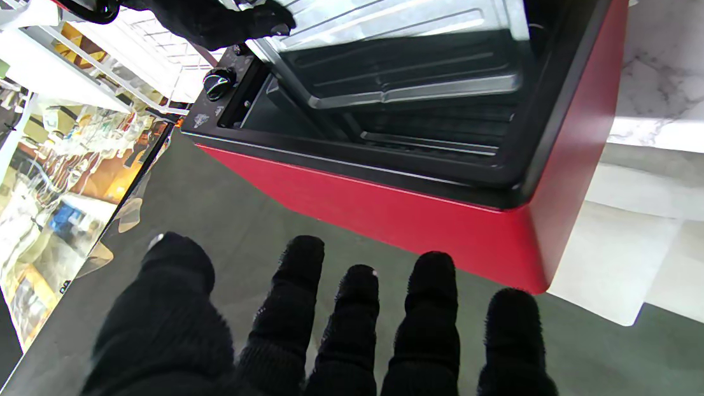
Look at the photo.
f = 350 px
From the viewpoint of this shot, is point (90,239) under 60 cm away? No
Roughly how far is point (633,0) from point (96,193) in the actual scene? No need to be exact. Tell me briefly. Approximately 193 cm.
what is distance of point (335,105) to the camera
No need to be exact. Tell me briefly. 40 cm or so.
